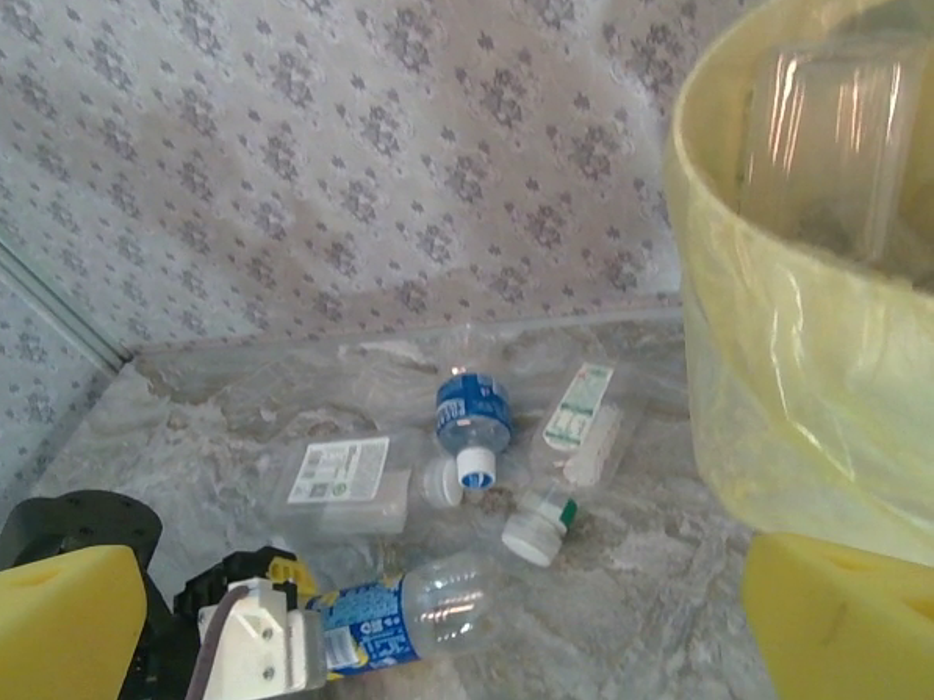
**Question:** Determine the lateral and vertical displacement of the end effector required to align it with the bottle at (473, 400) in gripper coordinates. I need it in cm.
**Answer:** 3.1 right and 19.0 down

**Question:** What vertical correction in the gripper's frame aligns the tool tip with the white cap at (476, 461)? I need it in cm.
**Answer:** 22.2 down

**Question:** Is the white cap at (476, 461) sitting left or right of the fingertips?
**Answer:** right

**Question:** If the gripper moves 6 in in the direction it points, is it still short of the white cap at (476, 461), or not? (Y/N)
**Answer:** Y

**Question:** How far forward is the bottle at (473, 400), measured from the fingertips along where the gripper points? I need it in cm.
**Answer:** 36.5

